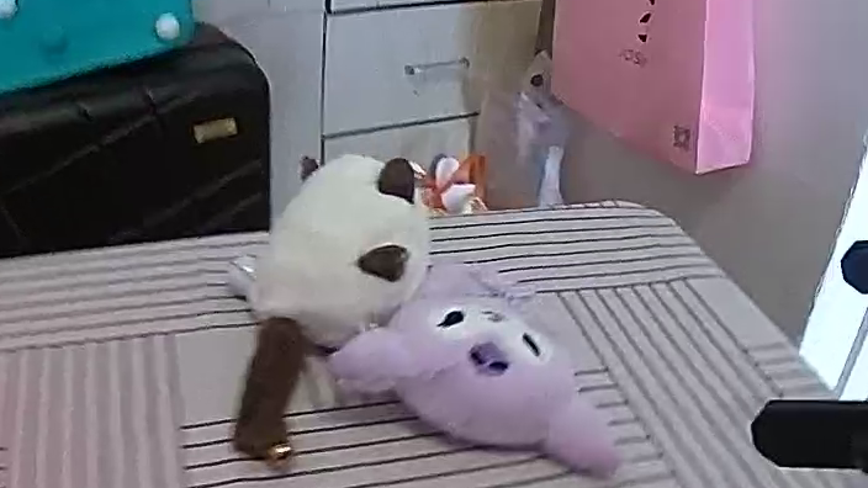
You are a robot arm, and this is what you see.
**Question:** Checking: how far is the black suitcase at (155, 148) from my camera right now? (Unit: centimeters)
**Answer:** Maybe 89.6cm.

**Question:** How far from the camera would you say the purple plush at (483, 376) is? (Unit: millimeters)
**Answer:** Roughly 333mm from the viewpoint.

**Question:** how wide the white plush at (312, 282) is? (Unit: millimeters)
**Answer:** It measures about 61mm.

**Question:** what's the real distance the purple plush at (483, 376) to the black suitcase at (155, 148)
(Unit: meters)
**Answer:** I get 0.715m.

